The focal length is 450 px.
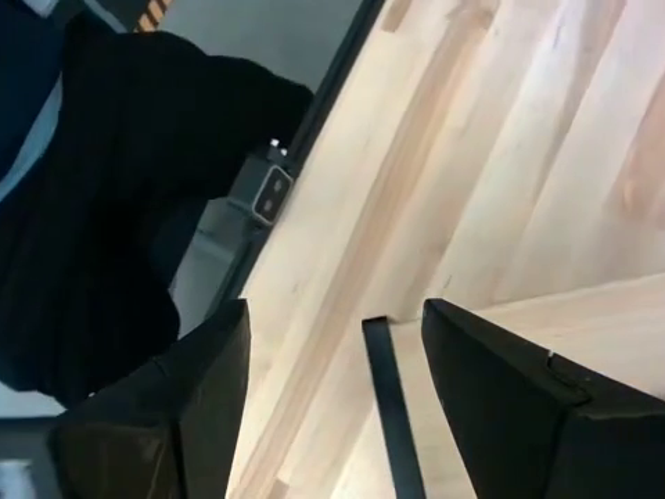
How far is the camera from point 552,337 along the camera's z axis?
20.5cm

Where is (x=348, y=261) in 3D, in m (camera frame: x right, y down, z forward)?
(0.013, 0.010, 0.380)

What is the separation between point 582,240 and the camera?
0.350 metres

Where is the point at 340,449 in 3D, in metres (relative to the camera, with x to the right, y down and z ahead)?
(0.005, 0.155, 0.352)

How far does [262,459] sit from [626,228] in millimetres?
331

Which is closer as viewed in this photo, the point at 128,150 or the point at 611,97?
the point at 611,97

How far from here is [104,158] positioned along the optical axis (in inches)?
25.13

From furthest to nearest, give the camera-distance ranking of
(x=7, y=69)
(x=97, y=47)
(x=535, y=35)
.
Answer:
(x=97, y=47) > (x=7, y=69) > (x=535, y=35)

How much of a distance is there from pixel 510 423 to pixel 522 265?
1.002 feet

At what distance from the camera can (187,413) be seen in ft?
0.203

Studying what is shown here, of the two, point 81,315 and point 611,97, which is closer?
point 611,97

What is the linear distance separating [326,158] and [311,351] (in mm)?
167

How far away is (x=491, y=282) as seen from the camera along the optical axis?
35.6cm

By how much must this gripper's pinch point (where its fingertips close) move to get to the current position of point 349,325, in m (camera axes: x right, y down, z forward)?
(0.010, 0.043, 0.260)

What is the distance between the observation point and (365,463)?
1.137ft

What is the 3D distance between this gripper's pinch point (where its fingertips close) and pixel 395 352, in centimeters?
8.5

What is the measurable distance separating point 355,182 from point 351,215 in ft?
0.098

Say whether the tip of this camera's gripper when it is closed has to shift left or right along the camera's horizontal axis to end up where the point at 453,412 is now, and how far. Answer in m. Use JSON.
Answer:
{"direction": "right", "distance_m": 0.021}

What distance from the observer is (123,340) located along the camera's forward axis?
64.1 cm

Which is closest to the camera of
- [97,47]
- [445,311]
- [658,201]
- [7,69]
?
[445,311]

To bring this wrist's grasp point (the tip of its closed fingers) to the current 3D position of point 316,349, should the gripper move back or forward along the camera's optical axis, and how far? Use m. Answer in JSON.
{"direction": "forward", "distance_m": 0.261}

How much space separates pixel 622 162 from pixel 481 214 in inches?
4.33

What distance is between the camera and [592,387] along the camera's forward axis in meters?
0.067

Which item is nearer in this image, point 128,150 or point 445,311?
point 445,311

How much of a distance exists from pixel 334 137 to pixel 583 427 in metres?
0.368

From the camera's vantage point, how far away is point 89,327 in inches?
24.23

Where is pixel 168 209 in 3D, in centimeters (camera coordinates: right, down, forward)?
(-27.9, -6.7, 75.0)
